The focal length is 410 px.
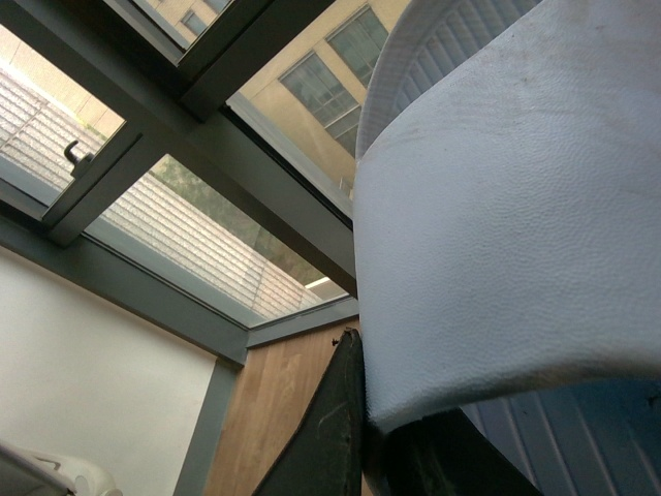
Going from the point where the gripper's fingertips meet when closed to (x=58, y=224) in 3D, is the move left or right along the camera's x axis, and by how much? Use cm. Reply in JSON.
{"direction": "left", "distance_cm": 66.1}

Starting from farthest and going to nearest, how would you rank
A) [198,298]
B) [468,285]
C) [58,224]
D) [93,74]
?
[198,298] → [58,224] → [93,74] → [468,285]

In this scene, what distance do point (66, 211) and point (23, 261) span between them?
20.9 centimetres

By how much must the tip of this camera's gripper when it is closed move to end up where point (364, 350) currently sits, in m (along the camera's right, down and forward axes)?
(-0.002, -0.002, -0.019)

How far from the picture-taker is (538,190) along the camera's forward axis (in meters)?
0.064

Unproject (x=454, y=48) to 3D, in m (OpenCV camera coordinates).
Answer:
(0.044, -0.073, 0.145)

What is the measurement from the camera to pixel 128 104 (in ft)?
2.092

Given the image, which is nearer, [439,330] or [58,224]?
[439,330]

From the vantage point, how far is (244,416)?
123.5 cm

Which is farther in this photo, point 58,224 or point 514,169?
point 58,224

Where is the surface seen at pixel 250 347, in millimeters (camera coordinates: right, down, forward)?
(-277, 330, 1442)

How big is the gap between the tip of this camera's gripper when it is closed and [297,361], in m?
1.145

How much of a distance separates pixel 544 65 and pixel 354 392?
0.224 ft

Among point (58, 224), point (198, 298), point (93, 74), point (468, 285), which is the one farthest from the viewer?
point (198, 298)

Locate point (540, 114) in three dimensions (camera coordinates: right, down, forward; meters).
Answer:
(0.036, -0.024, 0.070)

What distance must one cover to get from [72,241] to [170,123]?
1.874 feet

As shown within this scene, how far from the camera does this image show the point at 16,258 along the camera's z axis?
1.009 m

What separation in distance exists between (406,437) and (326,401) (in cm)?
1.5

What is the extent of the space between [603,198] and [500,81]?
3.1 centimetres

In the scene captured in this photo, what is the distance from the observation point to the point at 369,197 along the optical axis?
0.094 metres

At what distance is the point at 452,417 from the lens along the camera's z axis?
0.067 metres

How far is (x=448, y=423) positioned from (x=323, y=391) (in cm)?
2.2

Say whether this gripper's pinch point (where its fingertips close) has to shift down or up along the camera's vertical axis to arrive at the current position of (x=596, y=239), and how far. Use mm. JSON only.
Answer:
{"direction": "up", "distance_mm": 23}

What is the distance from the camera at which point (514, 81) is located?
0.250 ft

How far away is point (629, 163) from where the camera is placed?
0.062 meters

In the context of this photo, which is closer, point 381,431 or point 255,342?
point 381,431

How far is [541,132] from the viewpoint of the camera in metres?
0.068
